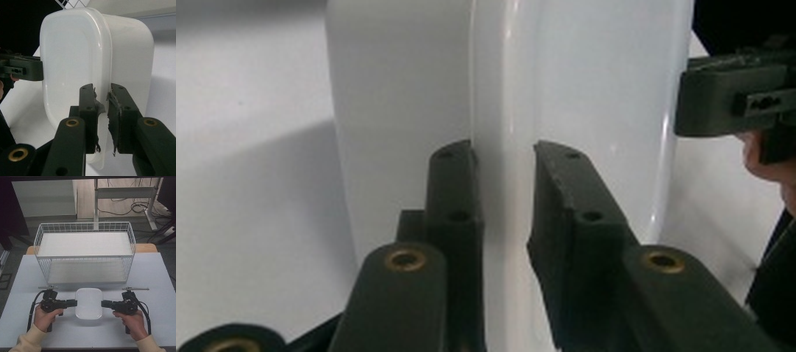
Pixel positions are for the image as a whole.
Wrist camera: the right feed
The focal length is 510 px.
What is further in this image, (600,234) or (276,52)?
(276,52)

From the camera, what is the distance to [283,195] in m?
0.16

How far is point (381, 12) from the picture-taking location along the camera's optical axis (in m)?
0.14

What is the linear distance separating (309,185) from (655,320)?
13.7 centimetres

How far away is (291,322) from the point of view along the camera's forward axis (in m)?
0.15

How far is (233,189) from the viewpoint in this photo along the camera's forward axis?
15.4cm

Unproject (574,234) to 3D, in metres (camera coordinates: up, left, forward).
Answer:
(-0.009, -0.014, 0.080)

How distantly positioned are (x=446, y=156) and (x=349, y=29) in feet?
0.21

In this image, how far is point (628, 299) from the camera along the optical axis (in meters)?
0.07

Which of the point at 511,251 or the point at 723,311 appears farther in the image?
the point at 511,251

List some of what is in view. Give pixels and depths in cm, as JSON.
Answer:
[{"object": "box", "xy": [525, 59], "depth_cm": 11.1}]

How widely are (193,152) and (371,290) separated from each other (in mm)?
115

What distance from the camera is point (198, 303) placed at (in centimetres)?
13.4

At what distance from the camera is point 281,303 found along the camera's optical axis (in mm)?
149

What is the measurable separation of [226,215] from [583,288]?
0.12 meters

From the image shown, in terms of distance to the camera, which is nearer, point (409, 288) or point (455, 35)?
point (409, 288)

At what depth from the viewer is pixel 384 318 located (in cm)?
6.0

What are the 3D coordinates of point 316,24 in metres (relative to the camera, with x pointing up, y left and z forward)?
(0.060, 0.068, 0.202)
